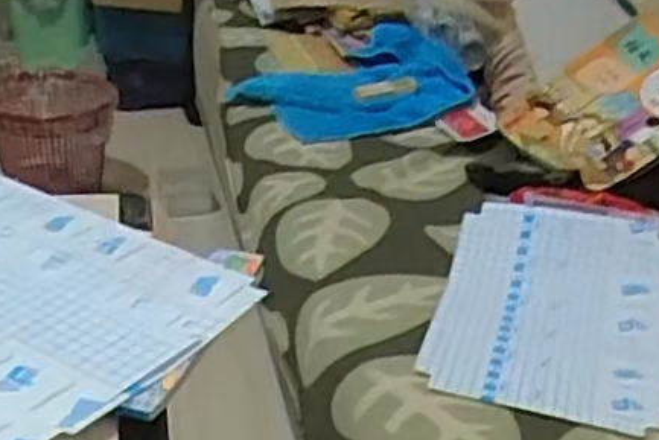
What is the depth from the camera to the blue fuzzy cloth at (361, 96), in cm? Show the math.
Edges: (227, 96), (475, 93)
Real size across the view ≈ 36.2 cm
Apparent size = √((475 − 227)² + (96 − 93)²) = 248 px
Focal length ≈ 940 px
Depth = focal length × real size / apparent size = 940 × 36.2 / 248 = 137.2 cm
